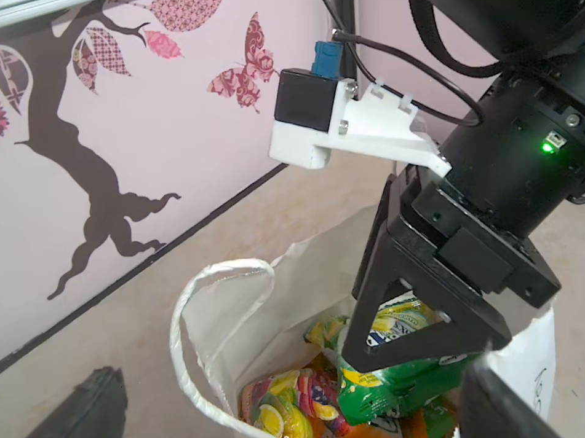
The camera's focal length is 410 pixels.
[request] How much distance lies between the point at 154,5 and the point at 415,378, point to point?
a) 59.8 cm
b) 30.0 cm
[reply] a)
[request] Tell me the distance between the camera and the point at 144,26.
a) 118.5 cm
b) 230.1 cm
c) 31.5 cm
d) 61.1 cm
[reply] d)
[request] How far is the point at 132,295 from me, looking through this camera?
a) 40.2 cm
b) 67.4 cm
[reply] b)
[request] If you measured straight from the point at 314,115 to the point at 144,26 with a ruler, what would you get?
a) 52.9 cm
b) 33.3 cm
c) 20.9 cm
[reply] a)
